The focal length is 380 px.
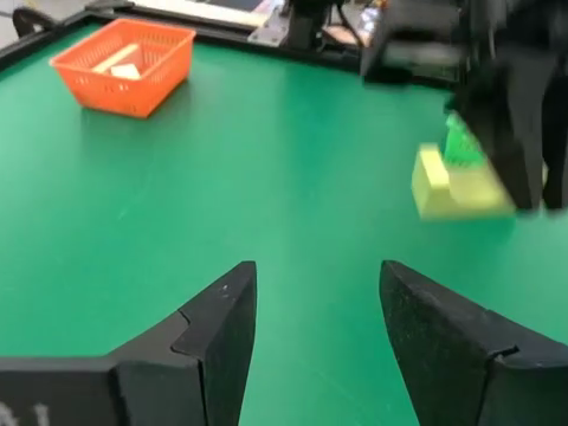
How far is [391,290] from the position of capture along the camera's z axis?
97mm

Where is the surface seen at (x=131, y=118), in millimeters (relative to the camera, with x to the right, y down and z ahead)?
(-178, -110, 447)

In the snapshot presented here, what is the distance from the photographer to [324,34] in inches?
23.30

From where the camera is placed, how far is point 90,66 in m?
0.462

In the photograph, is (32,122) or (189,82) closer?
(32,122)

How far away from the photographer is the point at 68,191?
357mm

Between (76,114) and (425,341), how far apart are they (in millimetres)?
478

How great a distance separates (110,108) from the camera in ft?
1.451

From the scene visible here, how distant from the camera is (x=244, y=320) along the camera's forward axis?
0.279 feet

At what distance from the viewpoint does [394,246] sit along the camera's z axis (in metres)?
0.339

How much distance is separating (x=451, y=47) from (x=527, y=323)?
217 millimetres

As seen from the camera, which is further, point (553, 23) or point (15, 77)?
point (15, 77)

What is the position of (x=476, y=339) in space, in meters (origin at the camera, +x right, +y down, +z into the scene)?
(0.032, 0.021, 0.063)

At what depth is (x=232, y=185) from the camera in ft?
1.249

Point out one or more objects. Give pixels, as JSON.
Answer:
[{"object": "yellow block", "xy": [457, 191]}]

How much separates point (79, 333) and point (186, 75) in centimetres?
37.1

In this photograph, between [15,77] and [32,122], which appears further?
[15,77]

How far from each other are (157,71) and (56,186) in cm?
16.9
